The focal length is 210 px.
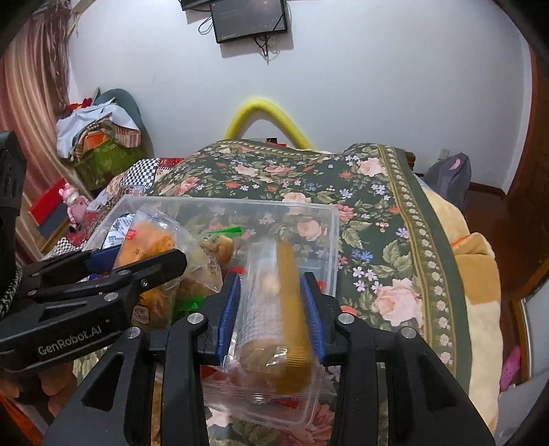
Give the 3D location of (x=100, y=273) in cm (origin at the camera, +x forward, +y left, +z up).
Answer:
(12.6, 13.3, -3.6)

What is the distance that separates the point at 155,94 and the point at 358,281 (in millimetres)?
1603

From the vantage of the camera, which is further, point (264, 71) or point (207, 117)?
point (207, 117)

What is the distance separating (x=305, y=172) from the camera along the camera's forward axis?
1.353 feet

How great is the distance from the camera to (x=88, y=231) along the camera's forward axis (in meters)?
0.650

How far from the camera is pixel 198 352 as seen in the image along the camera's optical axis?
0.202 ft

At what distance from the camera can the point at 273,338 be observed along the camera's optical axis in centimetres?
8.2

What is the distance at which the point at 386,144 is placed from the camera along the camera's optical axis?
3.706ft

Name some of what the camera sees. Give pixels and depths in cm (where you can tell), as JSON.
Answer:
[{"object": "yellow foam arch", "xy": [268, 110], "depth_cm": 112.5}, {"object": "long biscuit pack", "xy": [271, 309], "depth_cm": 9.3}, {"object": "dark flowered bedspread", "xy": [377, 240], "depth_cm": 24.0}, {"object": "backpack", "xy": [450, 178]}, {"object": "clear plastic box", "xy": [240, 202]}]

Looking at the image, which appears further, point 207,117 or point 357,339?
point 207,117

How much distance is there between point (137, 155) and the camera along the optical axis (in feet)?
4.279

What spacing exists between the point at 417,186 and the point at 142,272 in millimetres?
398

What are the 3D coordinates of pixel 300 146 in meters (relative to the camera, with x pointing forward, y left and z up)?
(1.262, -0.204, 0.510)

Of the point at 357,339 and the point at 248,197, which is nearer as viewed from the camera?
the point at 357,339

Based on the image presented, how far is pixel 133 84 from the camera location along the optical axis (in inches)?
41.36

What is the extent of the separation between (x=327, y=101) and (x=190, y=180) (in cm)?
104.2

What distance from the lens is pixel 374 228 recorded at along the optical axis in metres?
0.256

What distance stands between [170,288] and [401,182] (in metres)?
0.375
